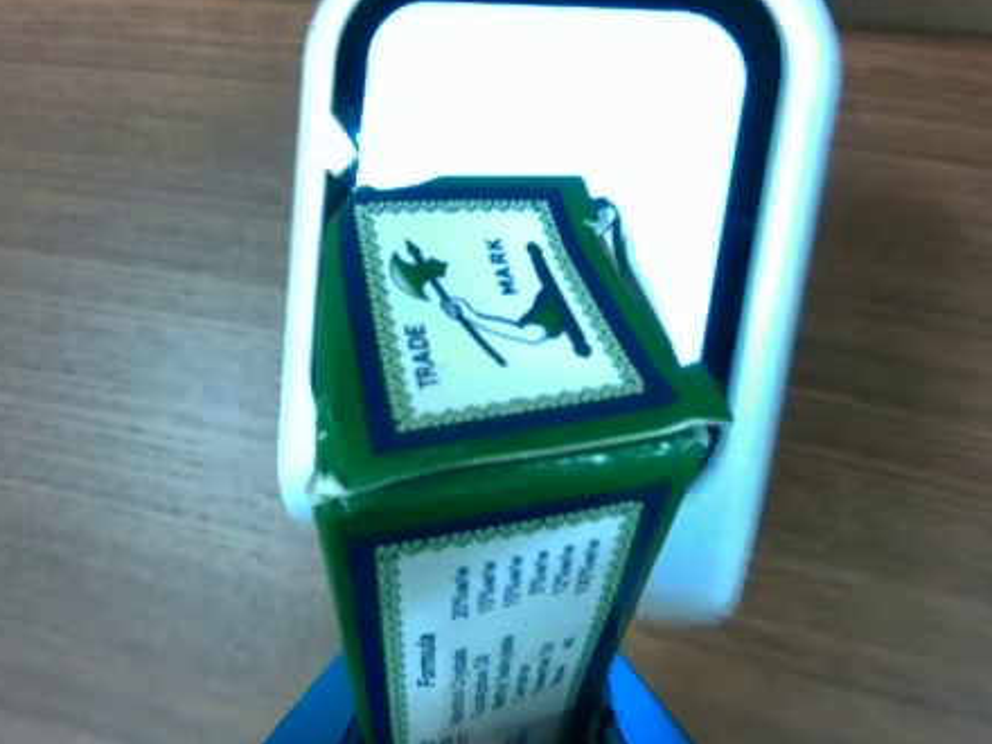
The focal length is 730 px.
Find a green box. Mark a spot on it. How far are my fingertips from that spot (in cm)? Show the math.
Where the fingertips would meet: at (482, 661), depth ≈ 9.5 cm
Green box: at (515, 409), depth ≈ 5.0 cm
Forward = object depth - fingertip depth = 5.0 - 9.5 = -4.5 cm
Right of the fingertips ≈ 0.2 cm
Down from the fingertips ≈ -3.4 cm
Distance = √(forward² + right² + down²) = √((-4.5)² + 0.2² + (-3.4)²) = 5.6 cm
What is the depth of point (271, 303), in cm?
21.7
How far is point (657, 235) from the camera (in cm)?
11.8
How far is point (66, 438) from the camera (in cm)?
22.2
